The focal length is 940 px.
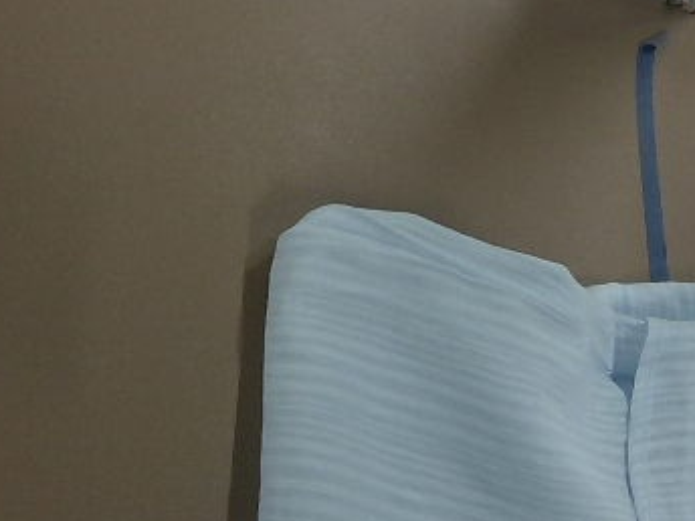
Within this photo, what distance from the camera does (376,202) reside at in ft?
1.147

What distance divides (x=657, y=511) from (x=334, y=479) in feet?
0.396

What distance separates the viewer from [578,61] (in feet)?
1.371

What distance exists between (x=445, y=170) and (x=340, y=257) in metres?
0.075

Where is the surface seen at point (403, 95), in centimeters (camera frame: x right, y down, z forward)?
(2.2, -6.5, 36.8)

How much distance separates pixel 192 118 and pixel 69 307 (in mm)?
81

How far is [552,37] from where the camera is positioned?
0.416m

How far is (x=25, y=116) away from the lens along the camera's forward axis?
0.297m

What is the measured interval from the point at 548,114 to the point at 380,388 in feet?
0.510

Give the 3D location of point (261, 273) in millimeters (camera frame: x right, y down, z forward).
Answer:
(-29, 4, 320)

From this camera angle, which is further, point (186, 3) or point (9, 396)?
point (186, 3)

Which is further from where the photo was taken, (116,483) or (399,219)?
(399,219)

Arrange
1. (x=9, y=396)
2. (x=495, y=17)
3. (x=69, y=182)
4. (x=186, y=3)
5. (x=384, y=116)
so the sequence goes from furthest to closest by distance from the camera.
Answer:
(x=495, y=17), (x=384, y=116), (x=186, y=3), (x=69, y=182), (x=9, y=396)

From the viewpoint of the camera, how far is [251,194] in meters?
0.326

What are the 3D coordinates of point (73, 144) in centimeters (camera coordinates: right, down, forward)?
(-8.9, -3.8, 30.1)

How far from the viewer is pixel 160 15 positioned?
0.331 m

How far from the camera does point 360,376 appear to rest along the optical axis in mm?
309

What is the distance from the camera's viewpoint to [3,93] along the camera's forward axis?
0.296 m

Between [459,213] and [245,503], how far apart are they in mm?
139

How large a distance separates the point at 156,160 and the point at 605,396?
18.4 centimetres

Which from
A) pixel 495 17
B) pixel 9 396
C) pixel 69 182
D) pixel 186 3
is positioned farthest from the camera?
pixel 495 17

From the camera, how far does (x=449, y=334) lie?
0.321m

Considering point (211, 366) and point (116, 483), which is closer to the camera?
point (116, 483)
